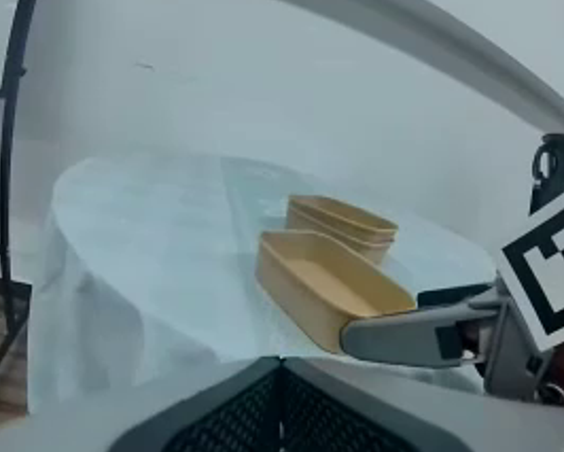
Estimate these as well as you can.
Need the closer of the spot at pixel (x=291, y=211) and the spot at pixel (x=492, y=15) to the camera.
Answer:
The spot at pixel (x=291, y=211)
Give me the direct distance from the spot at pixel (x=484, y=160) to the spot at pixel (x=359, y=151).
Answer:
73.8 cm
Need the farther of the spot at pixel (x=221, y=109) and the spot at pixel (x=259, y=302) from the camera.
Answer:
The spot at pixel (x=221, y=109)
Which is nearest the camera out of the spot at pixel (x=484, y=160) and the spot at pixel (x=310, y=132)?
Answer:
The spot at pixel (x=310, y=132)
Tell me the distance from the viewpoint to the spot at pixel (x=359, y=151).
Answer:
125.4 cm
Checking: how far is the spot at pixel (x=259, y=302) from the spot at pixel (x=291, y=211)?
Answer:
22.5 cm
